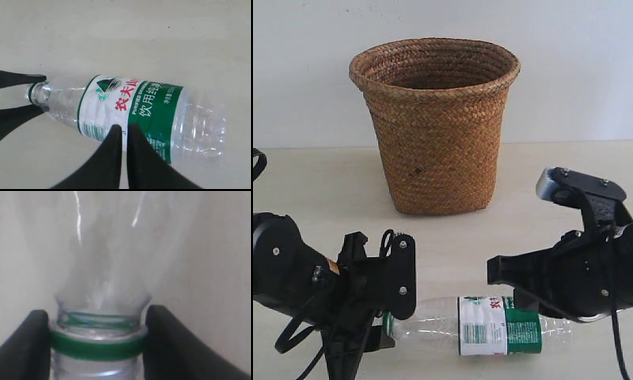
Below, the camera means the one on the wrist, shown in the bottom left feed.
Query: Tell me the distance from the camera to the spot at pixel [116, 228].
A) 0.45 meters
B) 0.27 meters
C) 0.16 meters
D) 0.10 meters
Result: C
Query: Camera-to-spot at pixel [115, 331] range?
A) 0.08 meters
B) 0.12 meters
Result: B
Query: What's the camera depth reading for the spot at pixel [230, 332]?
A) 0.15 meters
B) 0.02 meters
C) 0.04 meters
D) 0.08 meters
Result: A
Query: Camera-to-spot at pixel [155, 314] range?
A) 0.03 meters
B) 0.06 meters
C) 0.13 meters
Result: C
